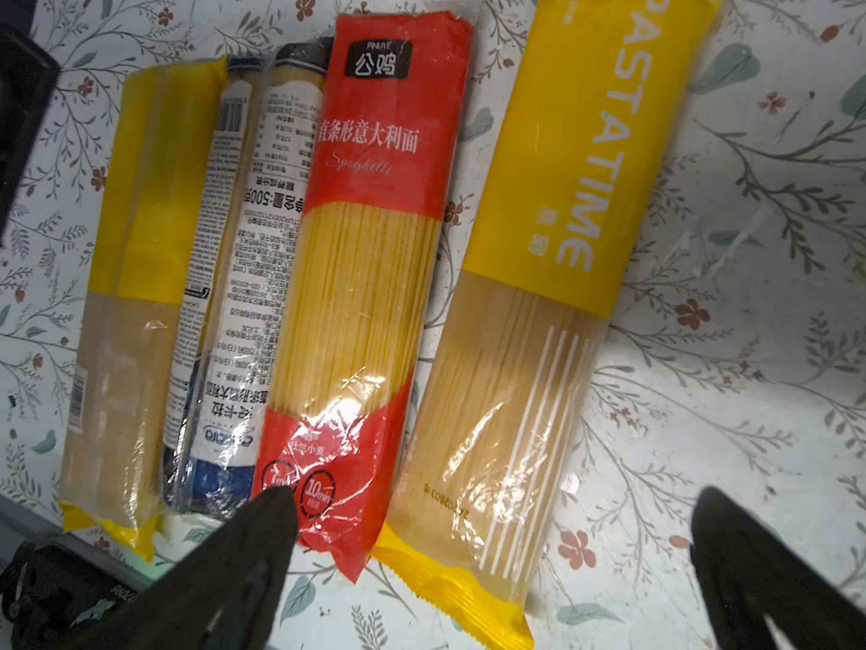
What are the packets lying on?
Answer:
A white floral-patterned surface
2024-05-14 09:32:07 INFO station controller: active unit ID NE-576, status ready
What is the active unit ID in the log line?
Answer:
NE-576
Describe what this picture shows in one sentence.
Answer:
Several packets of spaghetti in yellow, red, and blue and white packaging lie side by side on a floral-patterned surface, with two dark gripper fingers at the bottom.
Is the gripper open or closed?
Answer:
Open
Quick check: width of the red bag at (368, 241)?
Answer:
I'd estimate 0.076 m.
